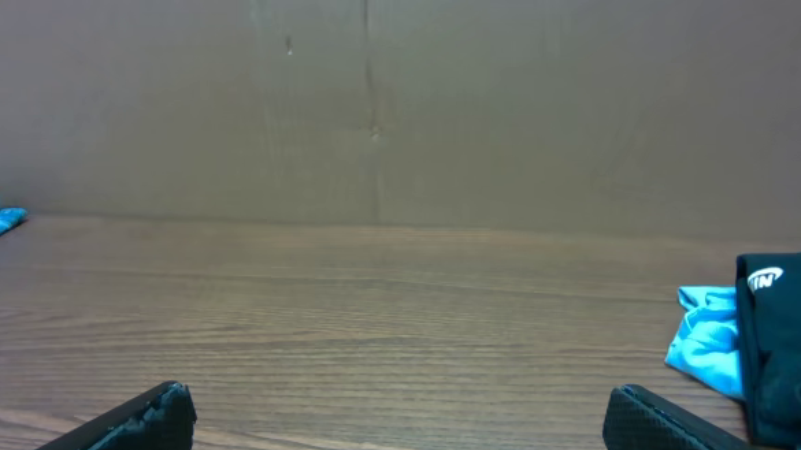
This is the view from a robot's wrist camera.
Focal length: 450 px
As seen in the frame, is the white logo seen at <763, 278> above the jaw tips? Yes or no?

Yes.

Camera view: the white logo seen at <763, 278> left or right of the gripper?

Looks like right.

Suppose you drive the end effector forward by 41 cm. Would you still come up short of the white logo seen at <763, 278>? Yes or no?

no

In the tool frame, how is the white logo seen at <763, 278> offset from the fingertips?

It's 29.0 cm to the right, 9.9 cm down and 23.9 cm forward.

